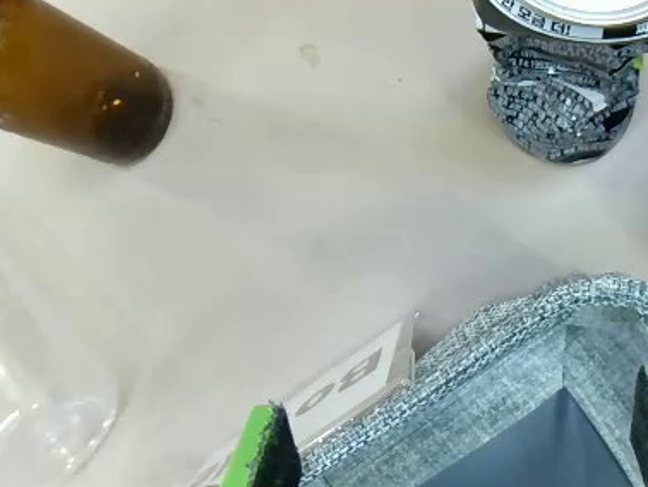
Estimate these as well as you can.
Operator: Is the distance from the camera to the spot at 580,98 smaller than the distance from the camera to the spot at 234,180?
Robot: yes
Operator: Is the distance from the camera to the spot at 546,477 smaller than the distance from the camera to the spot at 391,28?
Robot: yes
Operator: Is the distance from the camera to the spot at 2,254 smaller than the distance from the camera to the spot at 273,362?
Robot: no
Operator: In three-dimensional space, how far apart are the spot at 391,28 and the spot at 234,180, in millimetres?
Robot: ~98 millimetres
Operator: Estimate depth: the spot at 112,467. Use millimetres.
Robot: ~286 millimetres
